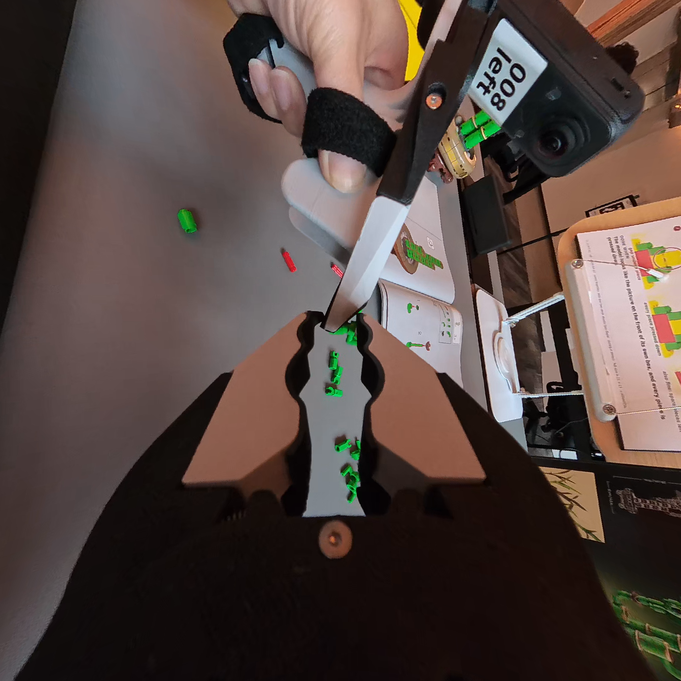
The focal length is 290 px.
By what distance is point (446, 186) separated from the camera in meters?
0.487

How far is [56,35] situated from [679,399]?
0.589 metres

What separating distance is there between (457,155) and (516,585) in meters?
0.490

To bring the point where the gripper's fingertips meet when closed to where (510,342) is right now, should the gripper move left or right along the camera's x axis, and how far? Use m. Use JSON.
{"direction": "right", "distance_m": 0.338}

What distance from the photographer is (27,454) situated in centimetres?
11.0

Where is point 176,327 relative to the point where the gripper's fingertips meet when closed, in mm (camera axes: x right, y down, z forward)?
(-87, 6, 2)

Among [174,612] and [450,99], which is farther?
[450,99]

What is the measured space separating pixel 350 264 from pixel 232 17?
0.249m

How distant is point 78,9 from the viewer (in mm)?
148

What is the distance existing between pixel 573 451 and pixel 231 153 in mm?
2842

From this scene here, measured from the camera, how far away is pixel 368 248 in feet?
0.408

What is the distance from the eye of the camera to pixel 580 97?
0.130m

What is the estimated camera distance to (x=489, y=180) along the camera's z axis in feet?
1.651

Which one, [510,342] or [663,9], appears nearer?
[510,342]

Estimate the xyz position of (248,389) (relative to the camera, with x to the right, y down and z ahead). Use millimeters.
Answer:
(-28, 15, 88)

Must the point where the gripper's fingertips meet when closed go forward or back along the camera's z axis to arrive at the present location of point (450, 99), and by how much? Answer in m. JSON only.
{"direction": "back", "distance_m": 0.048}

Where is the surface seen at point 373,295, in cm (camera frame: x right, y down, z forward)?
(3.3, -4.6, 28.8)

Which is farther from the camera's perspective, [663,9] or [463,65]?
[663,9]

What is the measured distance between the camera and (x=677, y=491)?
10.28 inches

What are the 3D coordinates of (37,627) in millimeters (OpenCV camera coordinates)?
(-111, 105, 104)

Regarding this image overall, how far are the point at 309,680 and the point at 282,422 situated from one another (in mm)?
47

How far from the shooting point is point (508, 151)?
235.7 centimetres

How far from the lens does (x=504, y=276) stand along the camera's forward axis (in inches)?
130.34

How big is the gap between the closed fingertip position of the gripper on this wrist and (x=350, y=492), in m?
0.147

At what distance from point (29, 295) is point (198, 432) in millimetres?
110

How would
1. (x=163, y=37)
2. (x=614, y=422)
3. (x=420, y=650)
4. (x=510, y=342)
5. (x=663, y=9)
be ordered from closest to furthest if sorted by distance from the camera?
(x=420, y=650)
(x=163, y=37)
(x=614, y=422)
(x=510, y=342)
(x=663, y=9)

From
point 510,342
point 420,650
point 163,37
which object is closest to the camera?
point 420,650
